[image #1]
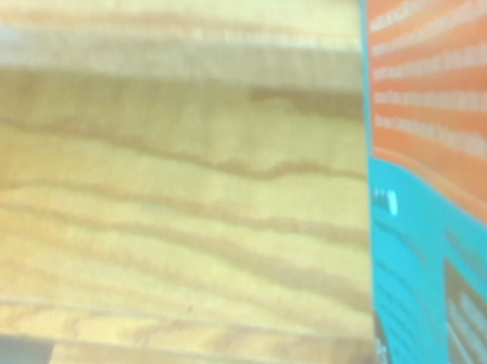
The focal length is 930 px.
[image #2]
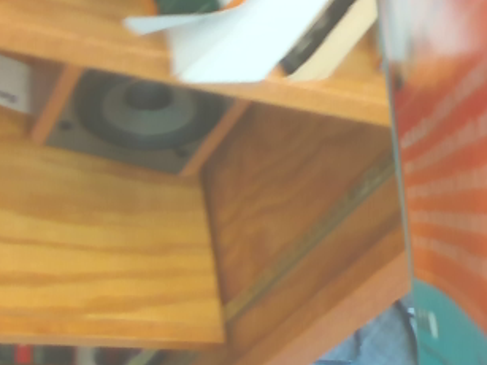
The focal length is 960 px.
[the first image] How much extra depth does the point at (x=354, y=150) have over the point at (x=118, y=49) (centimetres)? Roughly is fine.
Around 34 cm.
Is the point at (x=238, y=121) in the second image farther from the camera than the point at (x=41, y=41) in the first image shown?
Yes.
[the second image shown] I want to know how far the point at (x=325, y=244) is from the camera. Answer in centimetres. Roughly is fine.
Around 67 cm.
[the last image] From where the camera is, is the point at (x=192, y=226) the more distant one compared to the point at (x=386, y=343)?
No.
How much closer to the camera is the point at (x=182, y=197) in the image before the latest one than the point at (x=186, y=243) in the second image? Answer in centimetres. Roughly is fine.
30 cm.
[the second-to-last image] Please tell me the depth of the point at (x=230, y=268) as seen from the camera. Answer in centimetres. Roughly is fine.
Around 52 cm.
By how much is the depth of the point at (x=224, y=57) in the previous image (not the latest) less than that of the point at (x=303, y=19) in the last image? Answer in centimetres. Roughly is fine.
26 cm.
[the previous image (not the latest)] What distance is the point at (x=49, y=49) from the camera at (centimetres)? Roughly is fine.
Around 20 cm.
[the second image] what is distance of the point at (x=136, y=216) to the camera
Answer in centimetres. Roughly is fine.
Around 83 cm.
